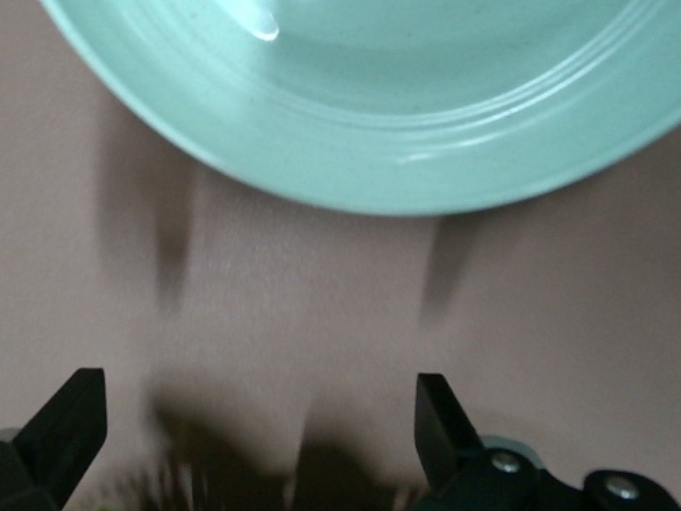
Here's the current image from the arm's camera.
Q: In your own frame, how far and which ways do you need to move to touch the pale mint-green plate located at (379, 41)? Answer in a sentence.
A: Getting the fingertips onto the pale mint-green plate requires moving 3.5 cm right, 10.9 cm up and 0.4 cm back.
